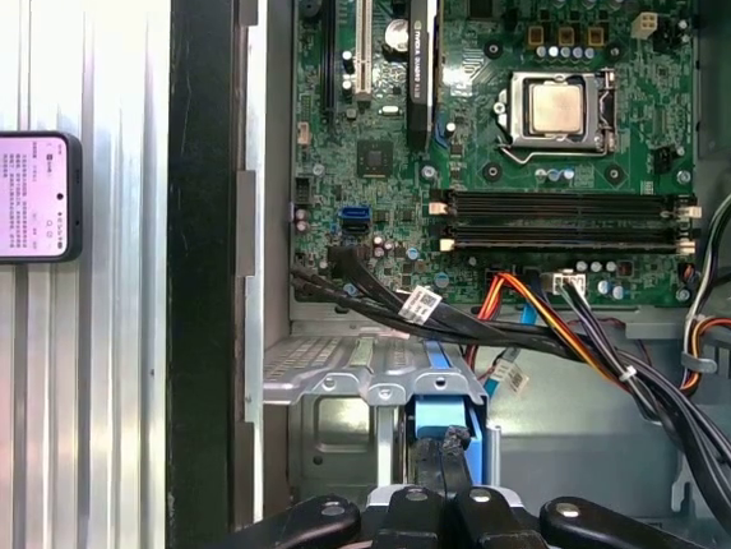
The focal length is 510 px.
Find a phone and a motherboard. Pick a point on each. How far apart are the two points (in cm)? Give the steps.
Phone: at (41, 161), depth ≈ 30.4 cm
Motherboard: at (494, 102), depth ≈ 30.9 cm
Gap in the image plane ≈ 27.9 cm
Depth gap = 30.9 − 30.4 = 0.5 cm
Distance = √(gap in the image plane² + depth gap²) = √(27.9² + 0.5²) = 27.9 cm
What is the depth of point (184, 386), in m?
0.15
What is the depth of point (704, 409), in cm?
27.1
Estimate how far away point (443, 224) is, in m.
0.30
